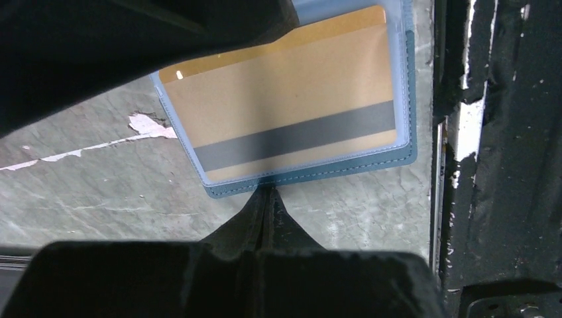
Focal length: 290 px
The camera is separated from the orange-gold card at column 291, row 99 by 4.6 inches.
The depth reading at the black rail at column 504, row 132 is 5.1 inches.
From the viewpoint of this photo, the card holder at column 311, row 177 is 5.6 inches away.
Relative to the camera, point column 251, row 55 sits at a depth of 4.3 inches.
